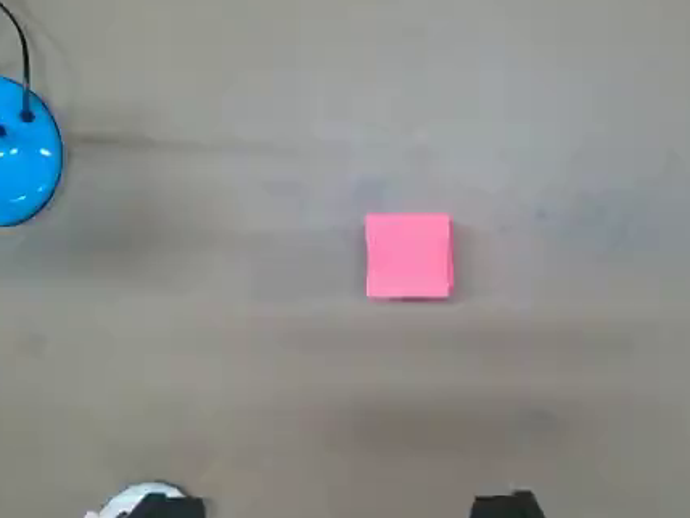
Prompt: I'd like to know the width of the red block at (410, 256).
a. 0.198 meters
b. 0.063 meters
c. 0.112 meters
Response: b

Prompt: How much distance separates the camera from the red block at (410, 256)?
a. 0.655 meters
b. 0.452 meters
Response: b

